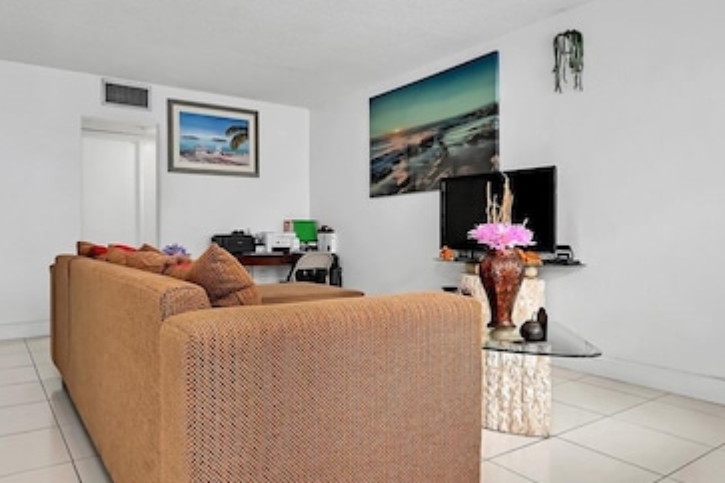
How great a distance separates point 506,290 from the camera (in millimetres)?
2259

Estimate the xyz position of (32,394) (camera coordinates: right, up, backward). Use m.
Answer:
(-1.87, -0.86, -2.69)

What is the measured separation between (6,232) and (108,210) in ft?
3.14

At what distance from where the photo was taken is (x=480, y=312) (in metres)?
1.47

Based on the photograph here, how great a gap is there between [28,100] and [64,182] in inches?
29.5

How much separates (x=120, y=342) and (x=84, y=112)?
3.80m

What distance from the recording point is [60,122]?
14.0 ft

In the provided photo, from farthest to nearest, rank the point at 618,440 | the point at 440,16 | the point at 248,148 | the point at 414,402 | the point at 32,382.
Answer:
the point at 248,148 > the point at 440,16 > the point at 32,382 > the point at 618,440 > the point at 414,402

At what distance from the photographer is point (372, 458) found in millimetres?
1241

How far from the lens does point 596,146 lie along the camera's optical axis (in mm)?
3420

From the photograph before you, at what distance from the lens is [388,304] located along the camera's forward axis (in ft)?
4.21

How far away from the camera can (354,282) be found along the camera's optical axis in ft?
17.9

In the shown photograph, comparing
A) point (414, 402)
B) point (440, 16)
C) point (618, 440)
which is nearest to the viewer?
point (414, 402)

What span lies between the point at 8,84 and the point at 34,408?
9.77ft

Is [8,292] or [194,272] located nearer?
[194,272]

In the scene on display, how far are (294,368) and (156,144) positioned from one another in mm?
4425

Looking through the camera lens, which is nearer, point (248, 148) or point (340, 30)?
point (340, 30)

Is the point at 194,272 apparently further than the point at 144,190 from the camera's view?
No

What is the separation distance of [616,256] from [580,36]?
1.44 meters

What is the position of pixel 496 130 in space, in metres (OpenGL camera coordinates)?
(0.98, 0.85, -3.98)

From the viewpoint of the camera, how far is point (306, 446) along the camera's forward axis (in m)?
1.12

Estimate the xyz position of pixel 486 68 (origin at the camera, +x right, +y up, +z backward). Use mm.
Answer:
(925, 1341, -4042)

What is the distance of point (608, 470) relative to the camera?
2.06 m
